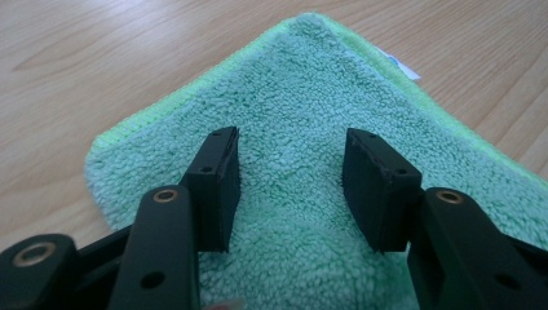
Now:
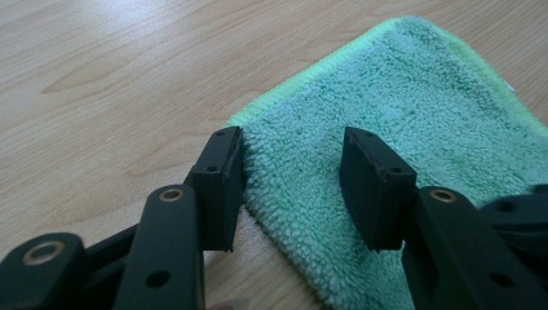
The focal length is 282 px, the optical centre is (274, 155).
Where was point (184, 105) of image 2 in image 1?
[148, 78]
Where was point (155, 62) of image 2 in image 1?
[122, 40]
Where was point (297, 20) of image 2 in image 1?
out of view
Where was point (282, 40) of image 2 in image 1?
[246, 16]
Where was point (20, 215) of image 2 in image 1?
out of view
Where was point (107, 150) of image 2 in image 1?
[73, 121]
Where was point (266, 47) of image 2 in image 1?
[231, 23]
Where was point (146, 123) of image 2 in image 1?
[111, 96]
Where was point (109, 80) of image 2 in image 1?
[77, 58]
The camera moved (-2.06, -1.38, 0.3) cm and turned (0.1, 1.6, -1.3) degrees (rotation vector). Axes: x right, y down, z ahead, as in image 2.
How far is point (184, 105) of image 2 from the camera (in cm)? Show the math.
In image 1: (148, 78)
Lens distortion: small
With the camera's turn undone = (148, 78) rotated by (-0.1, -1.6, 1.3) degrees = (140, 75)
Shift in x = 140 - 184 = -44 px
Pixels from centre = 140 - 274 = -134 px
Depth = (focal length * move right - pixels from centre * move ahead) / shift = (282 * (-2.06) - (-134) * 0.3) / (-44) = (-580.92 - (-40.2)) / (-44) = -540.72 / (-44) = 12.3 cm
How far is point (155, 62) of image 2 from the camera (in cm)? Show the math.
In image 1: (122, 40)
Lens distortion: small
With the camera's turn undone = (122, 40) rotated by (-0.1, -1.6, 1.3) degrees = (114, 35)
Shift in x = 114 - 155 = -41 px
Pixels from centre = 114 - 274 = -160 px
Depth = (focal length * move right - pixels from centre * move ahead) / shift = (282 * (-2.06) - (-160) * 0.3) / (-41) = (-580.92 - (-48)) / (-41) = -532.92 / (-41) = 13.0 cm
